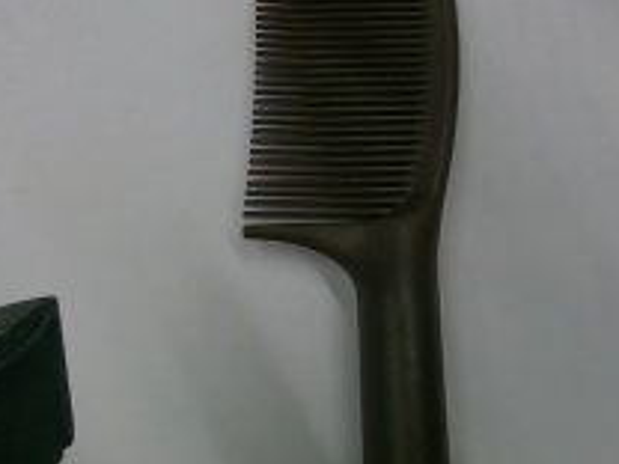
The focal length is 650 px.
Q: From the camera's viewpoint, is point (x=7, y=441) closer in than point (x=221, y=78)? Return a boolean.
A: True
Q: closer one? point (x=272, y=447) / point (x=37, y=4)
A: Point (x=272, y=447)
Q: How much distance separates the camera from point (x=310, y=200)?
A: Approximately 15.1 centimetres
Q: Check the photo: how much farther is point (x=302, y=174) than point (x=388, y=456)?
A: Approximately 2.6 centimetres
